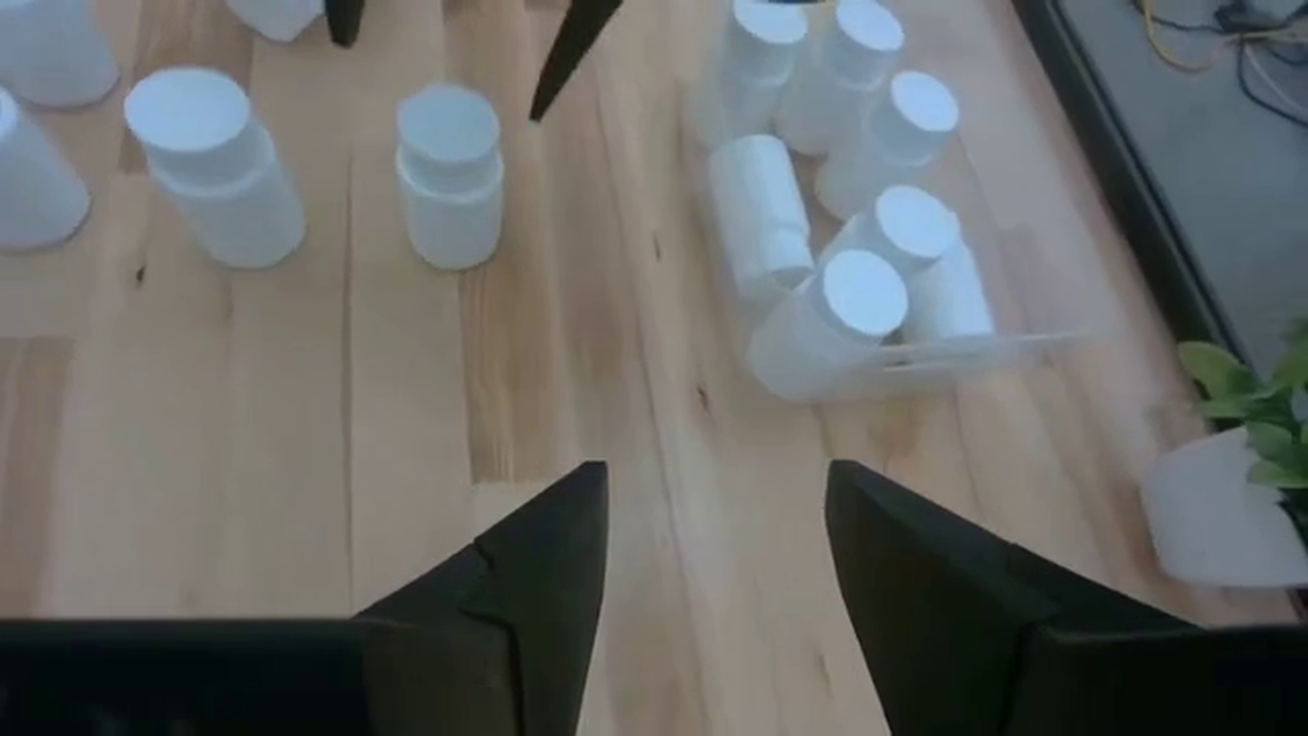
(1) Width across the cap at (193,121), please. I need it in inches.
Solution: 1.4 in
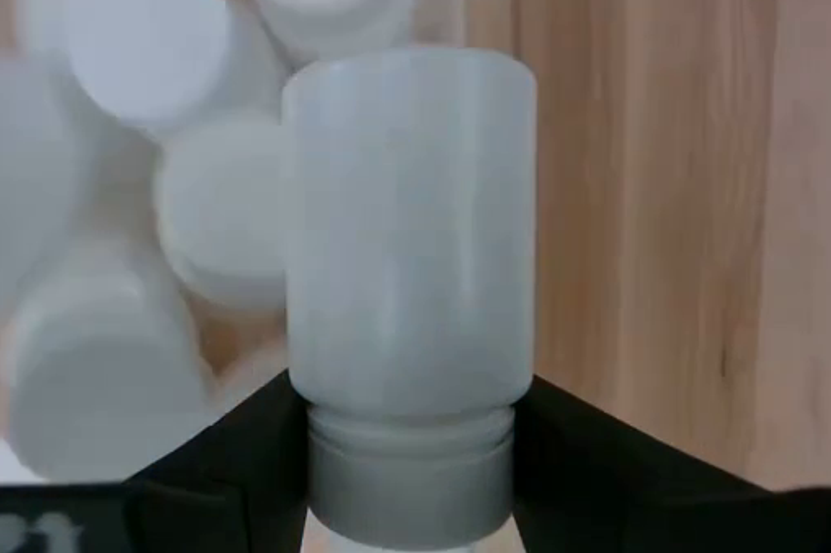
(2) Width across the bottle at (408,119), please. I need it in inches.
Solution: 1.5 in
